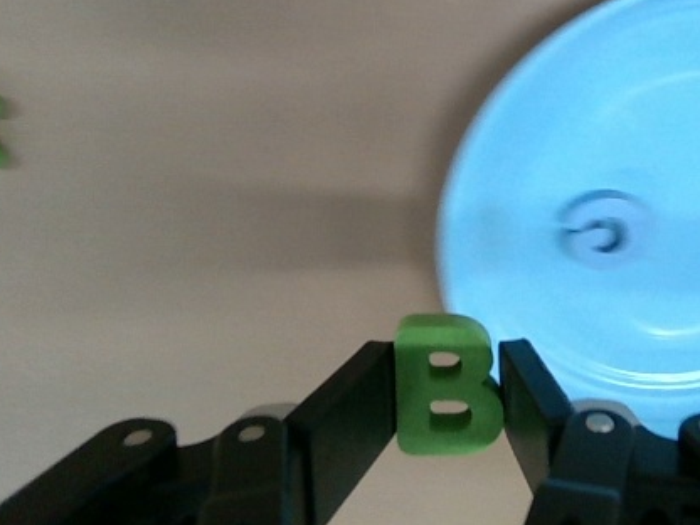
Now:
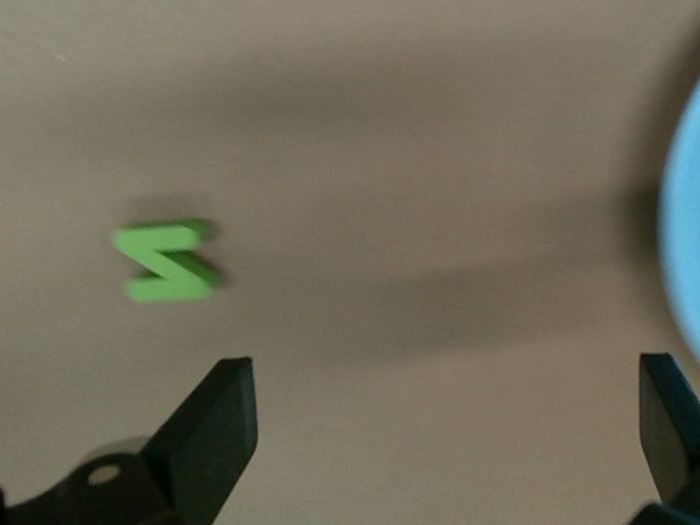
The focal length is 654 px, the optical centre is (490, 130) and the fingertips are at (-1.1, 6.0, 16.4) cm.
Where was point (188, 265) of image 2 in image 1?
out of view
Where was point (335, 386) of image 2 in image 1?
[99, 285]
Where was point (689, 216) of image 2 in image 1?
[475, 199]
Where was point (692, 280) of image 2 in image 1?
[464, 259]
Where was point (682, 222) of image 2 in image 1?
[467, 203]
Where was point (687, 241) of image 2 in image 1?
[469, 222]
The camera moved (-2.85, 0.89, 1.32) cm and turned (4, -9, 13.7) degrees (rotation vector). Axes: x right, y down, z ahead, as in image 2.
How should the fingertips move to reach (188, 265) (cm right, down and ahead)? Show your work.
Same point in image 1: out of view, so can't triangulate
Estimated depth ≈ 24.4 cm
Right of the camera = (x - centre x) · depth / focal length = (188 - 490) · 24.4 / 654 = -11.3 cm
Down from the camera = (y - centre y) · depth / focal length = (265 - 130) · 24.4 / 654 = 5.0 cm
From the fingertips = (right, down, depth) - fingertips = (-11.3, 5.0, 24.4) - (-1.1, 6.0, 16.4) = (-10.2, -1.0, 8.0) cm
Between the fingers? no
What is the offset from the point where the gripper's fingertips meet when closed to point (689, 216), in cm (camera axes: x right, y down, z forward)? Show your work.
Same point in image 1: (475, 199)
Lens distortion: small
With the camera's turn undone = (475, 199) rotated by (-4, 9, -13.7) degrees = (600, 235)
Parallax in x = 600 - 689 = -89 px
Pixels from centre = 600 - 490 = 110 px
Depth = (focal length · move right - pixels from centre · move ahead) / parallax = (654 · (-2.85) - 110 · 1.32) / (-89) = (-1863.9 - 145.2) / (-89) = -2009.1 / (-89) = 22.6 cm
Right of the camera = (x - centre x) · depth / focal length = (689 - 490) · 22.6 / 654 = 6.9 cm
Down from the camera = (y - centre y) · depth / focal length = (216 - 130) · 22.6 / 654 = 3.0 cm
From the fingertips = (right, down, depth) - fingertips = (6.9, 3.0, 22.6) - (-1.1, 6.0, 16.4) = (8.0, -3.0, 6.2) cm
Between the fingers? no
